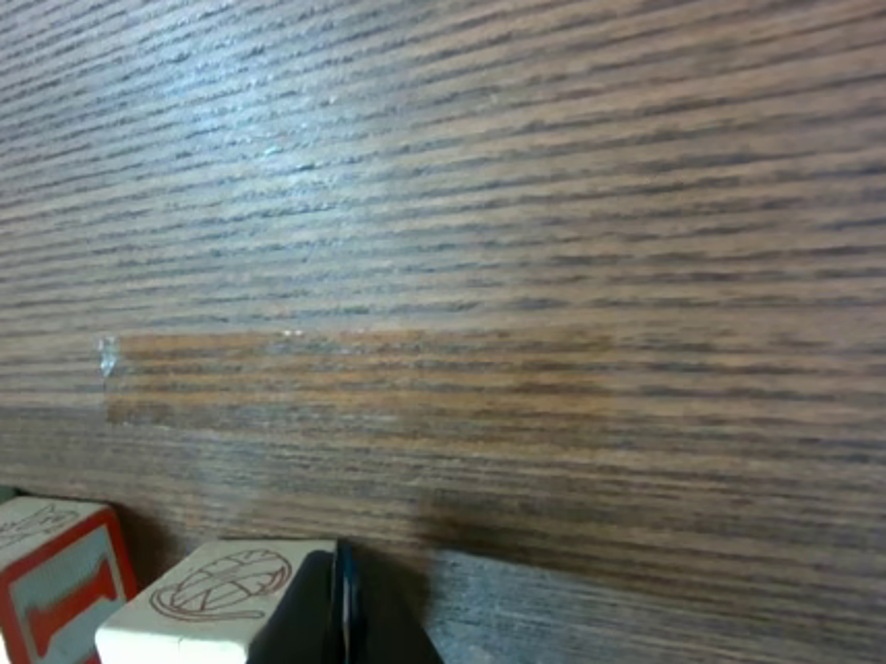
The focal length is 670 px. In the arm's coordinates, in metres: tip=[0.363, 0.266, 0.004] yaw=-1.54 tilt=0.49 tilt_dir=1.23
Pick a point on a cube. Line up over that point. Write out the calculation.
Cube: at (17, 582)
Spot straight below the gripper: (381, 536)
Gap right in the image ≈ -0.058 m
Gap up in the image ≈ -0.013 m
Image right, in the arm's axes = (cos(yaw), sin(yaw)) = (cos(-1.54), sin(-1.54)) = (0.031, -1.000)
Image up, in the arm's axes = (-sin(yaw), cos(yaw)) = (1.000, 0.031)
Move = gap right · image right + gap up · image up = -0.058 · (0.031, -1.000) + (-0.013) · (1.000, 0.031) = (-0.015, 0.058) m
Goal = tip + move = (0.363, 0.266) + (-0.015, 0.058) = (0.348, 0.324) m
Length of the move = √((-0.015)² + 0.058²) = 0.060 m
Lined up before moving (within 0.02 m)? 0.060 ≥ 0.02, so no
